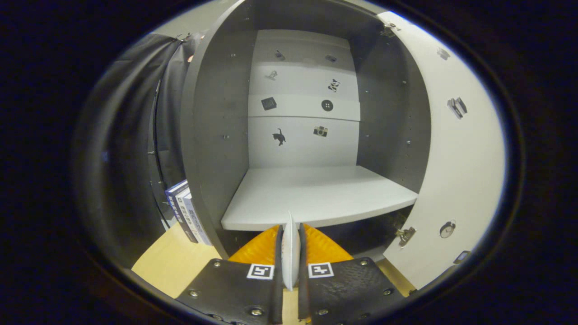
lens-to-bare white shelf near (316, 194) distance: 240 millimetres
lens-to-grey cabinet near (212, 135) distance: 153 millimetres
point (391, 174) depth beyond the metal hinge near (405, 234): 106 millimetres
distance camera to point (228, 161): 218 millimetres
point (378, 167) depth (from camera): 365 millimetres
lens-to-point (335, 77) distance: 391 millimetres
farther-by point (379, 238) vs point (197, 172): 188 millimetres
